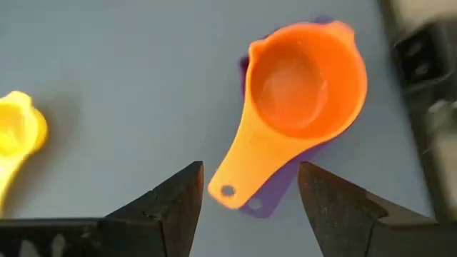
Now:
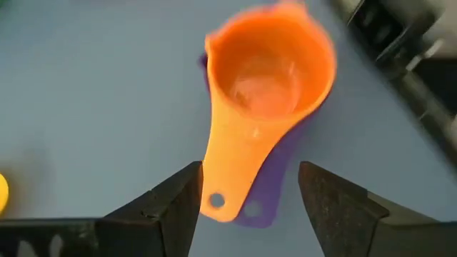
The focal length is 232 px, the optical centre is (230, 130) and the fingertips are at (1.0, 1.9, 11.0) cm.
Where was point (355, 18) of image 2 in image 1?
[403, 44]
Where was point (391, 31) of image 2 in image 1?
[429, 70]
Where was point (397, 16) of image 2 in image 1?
[442, 55]
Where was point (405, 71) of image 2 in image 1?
[427, 111]
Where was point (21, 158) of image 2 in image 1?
[56, 98]
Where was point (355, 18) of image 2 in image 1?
[403, 43]
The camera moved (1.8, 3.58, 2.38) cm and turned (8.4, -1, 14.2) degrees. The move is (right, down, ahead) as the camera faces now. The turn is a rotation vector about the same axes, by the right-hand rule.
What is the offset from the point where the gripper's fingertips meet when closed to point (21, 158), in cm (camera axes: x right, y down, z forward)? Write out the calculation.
Match in image 1: (56, 98)
Lens distortion: small
Corrected for the turn = (56, 98) rotated by (-8.4, 1, -14.2) degrees = (63, 175)
Parallax in x = 63 - 21 = 42 px
Pixels from centre = 63 - 230 = -167 px
Depth = (focal length * move right - pixels from centre * move ahead) / parallax = (232 * 1.8 - (-167) * 2.38) / 42 = (417.6 - (-397.46)) / 42 = 815.06 / 42 = 19.4 cm
Right of the camera ≈ -17.7 cm
Down from the camera ≈ 2.3 cm
From the fingertips = (right, down, depth) - fingertips = (-17.7, 2.3, 19.4) - (1.0, 1.9, 11.0) = (-18.7, 0.4, 8.4) cm
Would the fingertips close on that exact spot? no
